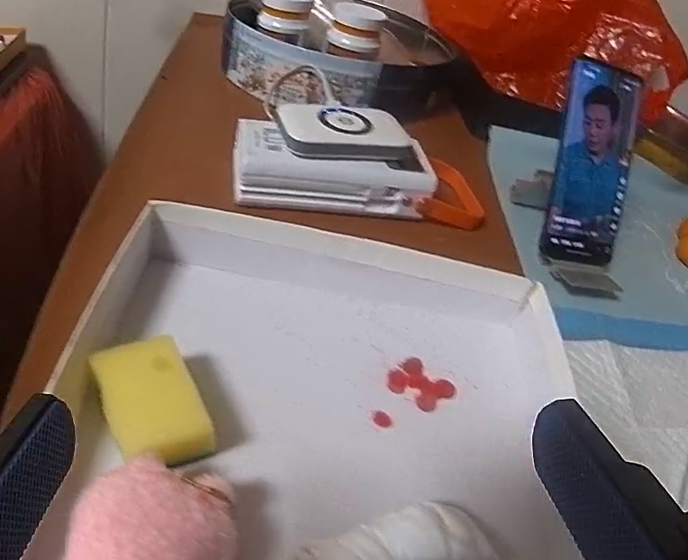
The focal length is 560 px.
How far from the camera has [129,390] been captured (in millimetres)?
230

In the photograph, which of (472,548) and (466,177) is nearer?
(472,548)

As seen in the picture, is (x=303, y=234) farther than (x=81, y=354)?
Yes

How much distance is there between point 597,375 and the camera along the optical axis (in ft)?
1.162

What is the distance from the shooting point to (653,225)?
54.8 cm

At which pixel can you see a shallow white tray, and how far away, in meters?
(338, 242), 0.333 meters

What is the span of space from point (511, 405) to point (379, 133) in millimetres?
217

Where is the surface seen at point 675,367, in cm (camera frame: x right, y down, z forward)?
(26.4, 7.1, 38.0)

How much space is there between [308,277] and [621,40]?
1.523 feet

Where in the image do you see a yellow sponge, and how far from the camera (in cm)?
(151,399), 22.9 cm

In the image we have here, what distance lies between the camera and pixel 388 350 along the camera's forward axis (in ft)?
1.066

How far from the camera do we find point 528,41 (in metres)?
0.521

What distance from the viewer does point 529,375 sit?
1.070 feet

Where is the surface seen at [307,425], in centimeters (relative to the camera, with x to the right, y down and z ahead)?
(-1.8, 7.4, 27.5)

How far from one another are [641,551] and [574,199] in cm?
38.2

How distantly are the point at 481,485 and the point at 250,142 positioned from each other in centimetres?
27.5

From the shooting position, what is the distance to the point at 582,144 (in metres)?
0.397

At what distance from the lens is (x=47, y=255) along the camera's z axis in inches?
28.28

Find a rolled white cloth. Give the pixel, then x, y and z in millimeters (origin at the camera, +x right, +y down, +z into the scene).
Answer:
(392,555), at (20, 109, 199)

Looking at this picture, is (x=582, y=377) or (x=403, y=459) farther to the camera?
(x=582, y=377)

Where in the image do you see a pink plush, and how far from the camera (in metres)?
(147, 555), 0.166 metres
